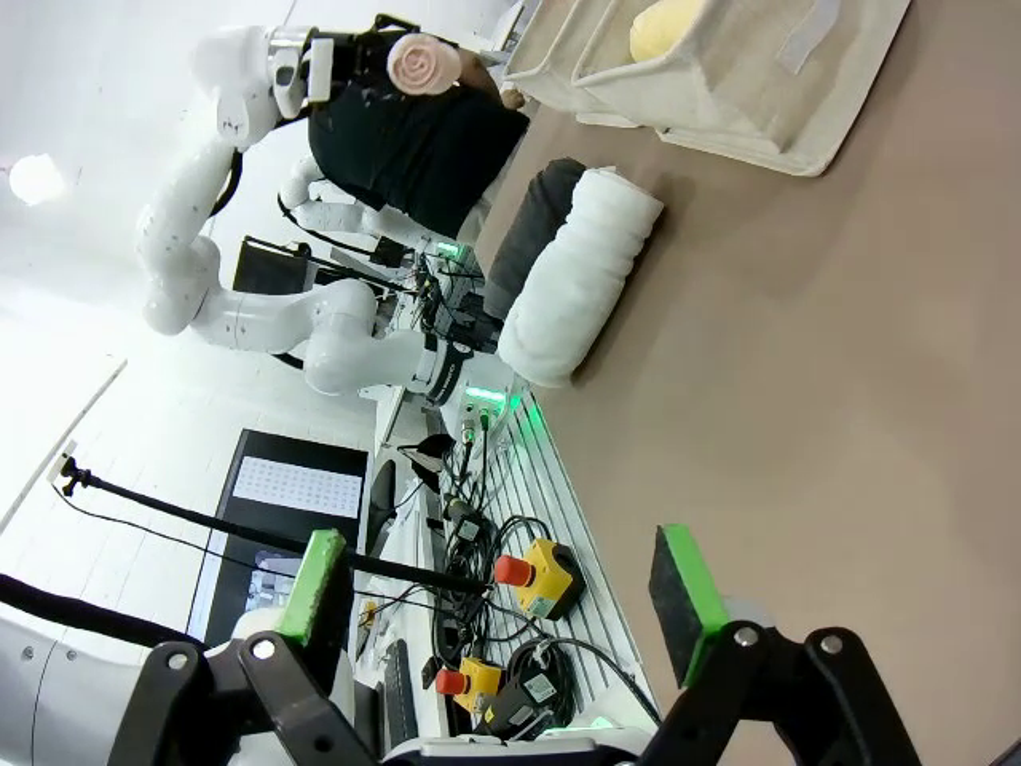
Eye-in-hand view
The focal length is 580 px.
depth of the white towel
Report lengths in cm. No need to be exact. Spell it out. Fifty centimetres
How long is it, the white towel? Report lengths in cm. No need to be exact. Spell it out. Twenty-one centimetres
What gripper opening do I need for the white towel? Report lengths in cm. No need to be exact. Spell it out. Nine centimetres
